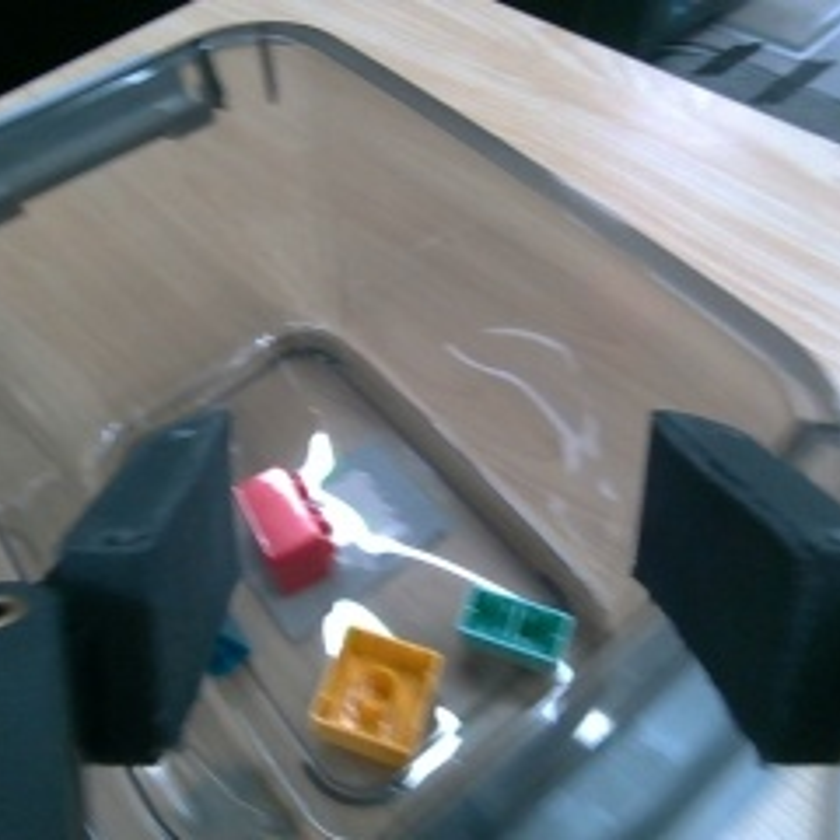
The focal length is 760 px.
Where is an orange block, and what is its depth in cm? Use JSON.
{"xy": [383, 694], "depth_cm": 23.1}
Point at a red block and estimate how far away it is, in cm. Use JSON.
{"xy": [285, 526], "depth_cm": 25.0}
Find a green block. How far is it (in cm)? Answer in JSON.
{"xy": [516, 624], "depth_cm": 24.1}
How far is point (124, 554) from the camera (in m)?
0.069
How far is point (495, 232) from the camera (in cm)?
22.4
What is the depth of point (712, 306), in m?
0.171
